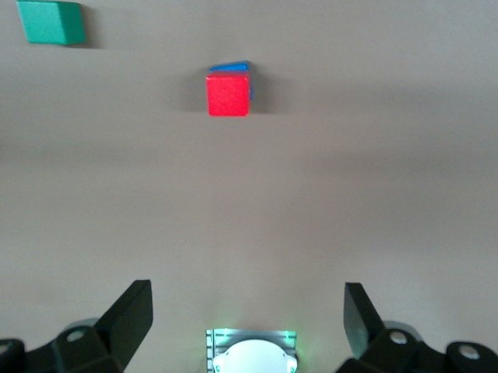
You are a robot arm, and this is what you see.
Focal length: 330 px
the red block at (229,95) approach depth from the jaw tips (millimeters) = 252
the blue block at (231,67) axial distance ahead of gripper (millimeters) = 298
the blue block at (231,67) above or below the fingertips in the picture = above
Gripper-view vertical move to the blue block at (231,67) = up
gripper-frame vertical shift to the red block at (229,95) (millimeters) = up: 125
